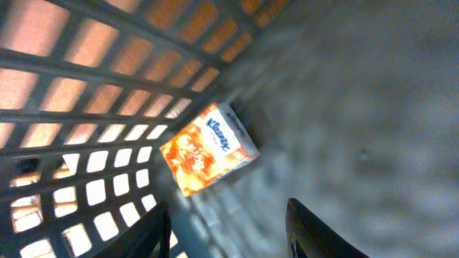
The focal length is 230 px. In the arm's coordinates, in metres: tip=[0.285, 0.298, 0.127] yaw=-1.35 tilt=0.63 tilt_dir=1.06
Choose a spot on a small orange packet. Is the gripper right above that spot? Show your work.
Small orange packet: at (211, 149)
Going straight down, the gripper lands at: (291, 166)
Gap right in the image ≈ -0.058 m
Gap up in the image ≈ 0.013 m
Image right, in the arm's axes = (cos(yaw), sin(yaw)) = (cos(-1.35), sin(-1.35)) = (0.219, -0.976)
Image up, in the arm's axes = (-sin(yaw), cos(yaw)) = (0.976, 0.219)
Move = gap right × image right + gap up × image up = -0.058 × (0.219, -0.976) + 0.013 × (0.976, 0.219) = (0.000, 0.059) m
New position = tip + move = (0.285, 0.298) + (0.000, 0.059) = (0.285, 0.357) m
Distance to move = √(0.000² + 0.059²) = 0.059 m
Lined up (within 0.02 m)? 0.059 ≥ 0.02, so no
